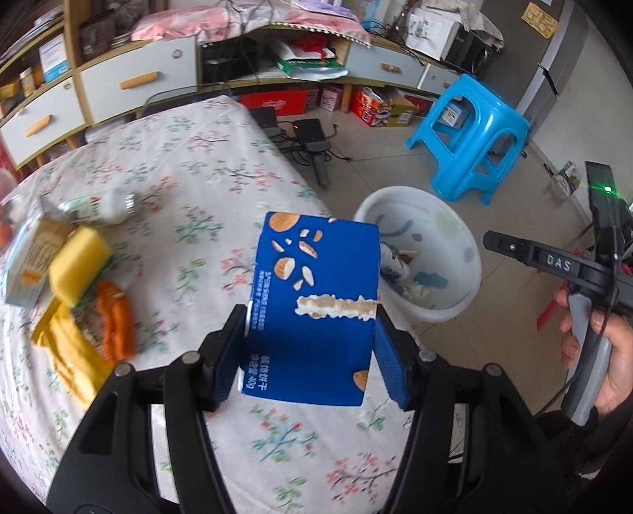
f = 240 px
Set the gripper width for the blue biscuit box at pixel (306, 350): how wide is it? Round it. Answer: 6 centimetres
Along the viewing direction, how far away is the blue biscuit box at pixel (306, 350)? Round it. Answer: 10 centimetres
